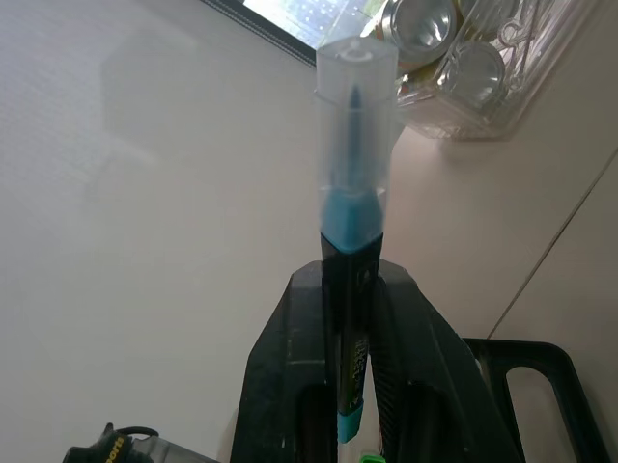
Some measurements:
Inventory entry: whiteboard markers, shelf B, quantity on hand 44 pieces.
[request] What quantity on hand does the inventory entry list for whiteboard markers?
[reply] The entry lists 44 pieces on hand.
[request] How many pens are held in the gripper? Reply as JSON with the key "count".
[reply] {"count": 1}
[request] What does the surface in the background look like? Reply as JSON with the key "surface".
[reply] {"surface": "smooth, pale grey or off-white"}
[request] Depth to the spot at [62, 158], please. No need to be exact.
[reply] Around 0.64 m
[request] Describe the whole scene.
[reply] A dark gripper holds a capped marker or pen, black with blue parts and a translucent cap, above a pale, smooth surface. A clear plastic container with metallic round-ended items sits at the top right, and a black object with a handle-like opening is at the lower right. Part of a grey and black object with yellow lettering shows at the bottom left.
